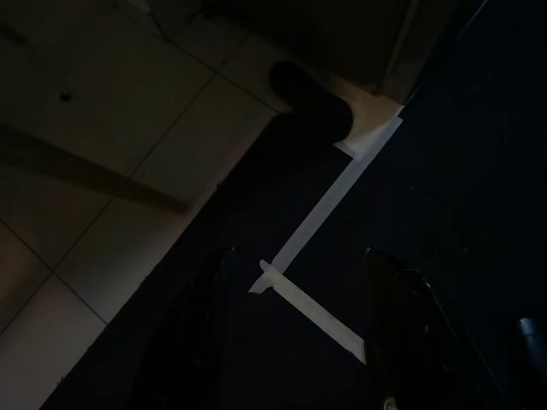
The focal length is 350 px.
The camera is separated from the surface at (x=200, y=73) by 69.2 centimeters.
A straight line from the surface at (x=425, y=25) to the surface at (x=340, y=325) would be 43.3 centimeters long.
From where the picture was taken, the surface at (x=468, y=169) is about 58.2 centimeters away.
Straight-line distance, the surface at (x=440, y=173) to the surface at (x=468, y=169): 4.6 centimeters.
